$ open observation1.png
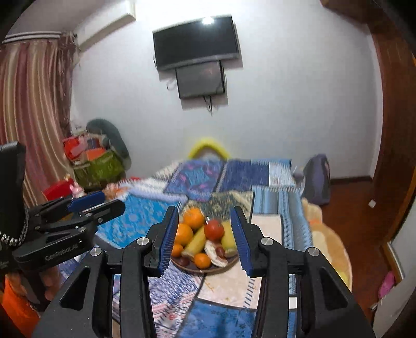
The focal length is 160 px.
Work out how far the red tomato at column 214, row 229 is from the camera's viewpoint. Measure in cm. 36.0
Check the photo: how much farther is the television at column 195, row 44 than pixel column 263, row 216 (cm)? 57.0
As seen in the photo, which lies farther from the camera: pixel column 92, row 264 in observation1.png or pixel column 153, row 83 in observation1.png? pixel column 153, row 83 in observation1.png
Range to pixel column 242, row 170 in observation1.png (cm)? 68.5
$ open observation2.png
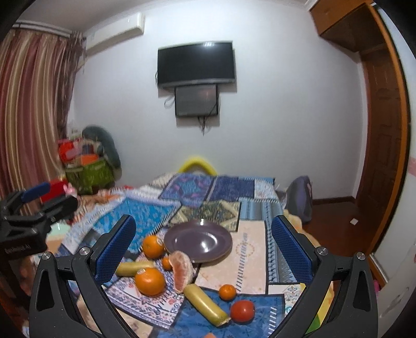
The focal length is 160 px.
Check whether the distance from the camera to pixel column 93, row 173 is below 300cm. yes
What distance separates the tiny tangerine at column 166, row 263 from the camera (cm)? 33.8
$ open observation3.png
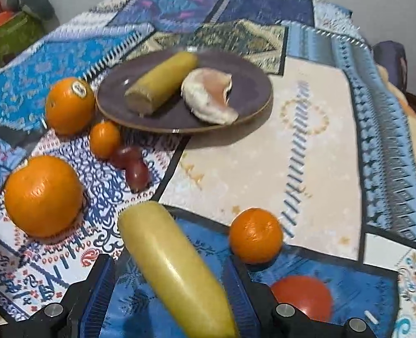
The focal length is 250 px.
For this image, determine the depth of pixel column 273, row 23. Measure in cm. 41.8
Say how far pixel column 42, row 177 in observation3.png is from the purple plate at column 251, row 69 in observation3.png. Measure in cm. 25.6
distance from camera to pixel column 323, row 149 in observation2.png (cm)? 136.4
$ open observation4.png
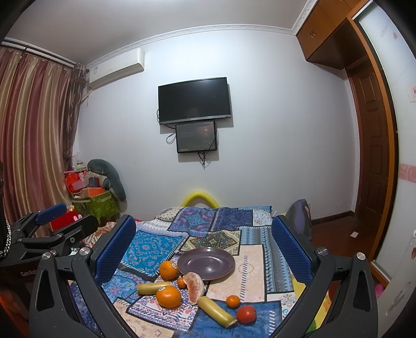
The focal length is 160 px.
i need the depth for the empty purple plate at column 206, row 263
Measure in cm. 49.3
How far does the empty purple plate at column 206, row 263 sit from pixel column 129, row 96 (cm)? 188.5
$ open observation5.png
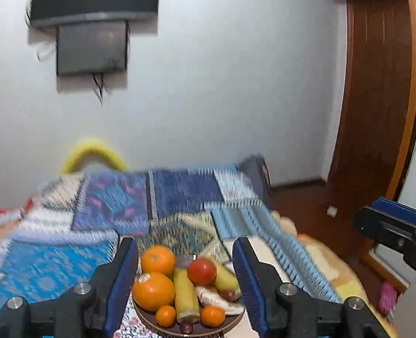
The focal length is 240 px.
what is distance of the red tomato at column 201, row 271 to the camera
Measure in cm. 36.2
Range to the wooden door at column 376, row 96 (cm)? 158.2
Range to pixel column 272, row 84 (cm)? 164.8
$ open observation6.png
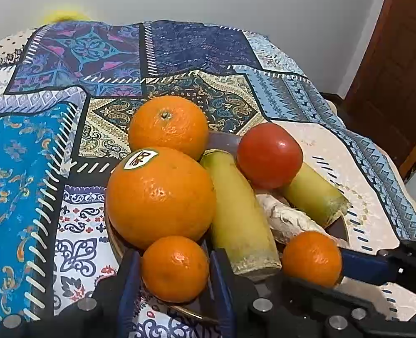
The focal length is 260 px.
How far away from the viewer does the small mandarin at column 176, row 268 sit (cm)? 10.7
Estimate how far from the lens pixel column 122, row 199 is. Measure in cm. 12.8
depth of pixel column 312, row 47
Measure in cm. 156.2
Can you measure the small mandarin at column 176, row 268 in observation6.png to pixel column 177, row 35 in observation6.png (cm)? 47.2
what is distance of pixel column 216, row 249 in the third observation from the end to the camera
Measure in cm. 56.4
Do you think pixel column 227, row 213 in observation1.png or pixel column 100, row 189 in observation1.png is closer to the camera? pixel column 227, row 213 in observation1.png
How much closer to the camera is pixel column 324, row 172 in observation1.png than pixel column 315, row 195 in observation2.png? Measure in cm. 40.6
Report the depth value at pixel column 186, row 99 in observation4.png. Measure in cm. 148.3
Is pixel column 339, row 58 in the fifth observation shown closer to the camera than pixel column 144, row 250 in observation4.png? no
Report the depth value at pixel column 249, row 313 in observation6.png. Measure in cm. 7.3
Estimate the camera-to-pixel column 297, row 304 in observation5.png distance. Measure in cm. 7.3
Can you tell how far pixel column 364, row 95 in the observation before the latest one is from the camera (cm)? 169.7
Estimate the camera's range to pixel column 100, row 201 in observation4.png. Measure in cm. 143.8
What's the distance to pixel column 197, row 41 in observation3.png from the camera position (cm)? 39.6
